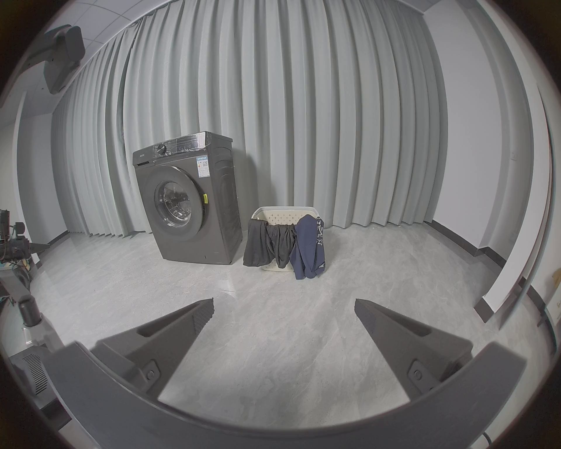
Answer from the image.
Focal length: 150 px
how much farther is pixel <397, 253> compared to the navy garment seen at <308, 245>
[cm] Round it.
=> 26 centimetres
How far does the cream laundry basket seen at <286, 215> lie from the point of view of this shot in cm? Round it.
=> 103 centimetres
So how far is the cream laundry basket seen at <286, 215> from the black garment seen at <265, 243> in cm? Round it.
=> 30 centimetres
